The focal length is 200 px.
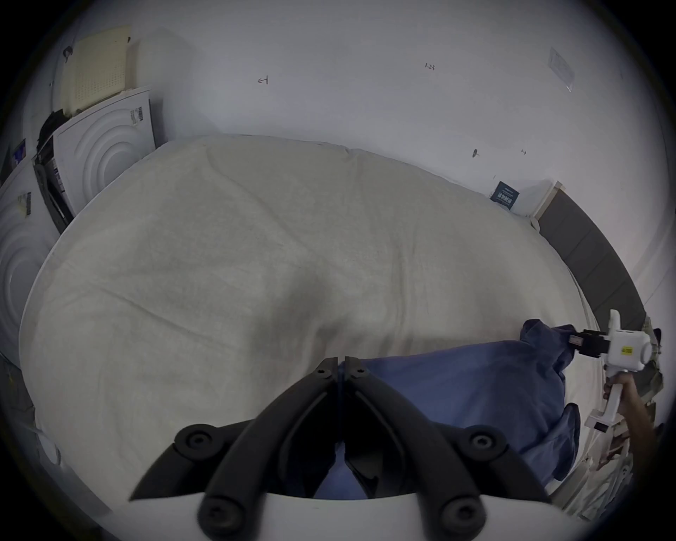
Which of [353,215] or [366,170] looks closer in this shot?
[353,215]

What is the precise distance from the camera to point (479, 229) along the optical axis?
1.650ft

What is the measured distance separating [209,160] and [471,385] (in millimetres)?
777

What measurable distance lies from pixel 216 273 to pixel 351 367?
9.19 inches

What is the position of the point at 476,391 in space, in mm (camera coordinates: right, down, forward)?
(181, 158, 192)

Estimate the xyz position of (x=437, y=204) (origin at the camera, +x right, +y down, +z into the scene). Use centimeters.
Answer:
(29.2, -19.9, 52.9)

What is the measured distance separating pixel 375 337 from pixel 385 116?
836 millimetres

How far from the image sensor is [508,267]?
414 millimetres

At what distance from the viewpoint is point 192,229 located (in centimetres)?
28.1

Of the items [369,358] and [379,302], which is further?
[379,302]

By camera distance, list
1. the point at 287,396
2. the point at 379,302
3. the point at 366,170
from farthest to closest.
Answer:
1. the point at 366,170
2. the point at 379,302
3. the point at 287,396

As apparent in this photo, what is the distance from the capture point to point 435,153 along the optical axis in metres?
0.73

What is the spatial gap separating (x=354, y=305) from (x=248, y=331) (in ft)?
0.44

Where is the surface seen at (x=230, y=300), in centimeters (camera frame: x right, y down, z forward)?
(-13.4, 3.7, 22.6)

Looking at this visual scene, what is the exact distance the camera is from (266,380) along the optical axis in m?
0.18

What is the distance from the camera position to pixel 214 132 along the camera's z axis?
70.5 centimetres

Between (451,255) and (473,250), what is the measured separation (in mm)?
99

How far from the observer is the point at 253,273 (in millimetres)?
256

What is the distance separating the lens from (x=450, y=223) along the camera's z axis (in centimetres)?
46.7

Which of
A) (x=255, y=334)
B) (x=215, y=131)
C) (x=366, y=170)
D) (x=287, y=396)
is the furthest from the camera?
(x=215, y=131)

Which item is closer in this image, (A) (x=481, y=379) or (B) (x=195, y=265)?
(A) (x=481, y=379)

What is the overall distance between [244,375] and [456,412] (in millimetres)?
248

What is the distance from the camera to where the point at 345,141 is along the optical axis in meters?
0.75
